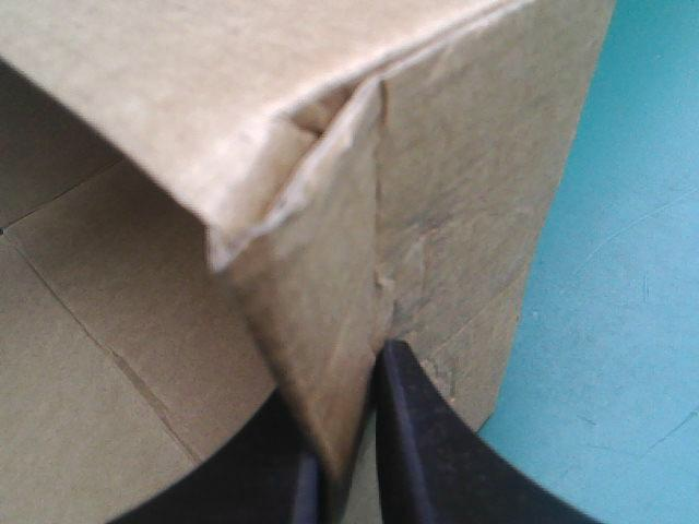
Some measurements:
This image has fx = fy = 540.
Measured from the camera, the farther of the spot at [299, 352] and the spot at [624, 218] is the spot at [624, 218].
Relative to the camera, the spot at [587, 377] sits at a depth of 22cm.
The distance separating the spot at [599, 246] and the spot at [587, 377] is roughly 6cm.
Of the spot at [599, 246] and the spot at [646, 62], the one with the larger depth is the spot at [646, 62].
In the comparison between the spot at [608, 104] and the spot at [677, 456], the closer to the camera is the spot at [677, 456].
Between the spot at [677, 456] and the spot at [624, 218], the distance is 10cm.
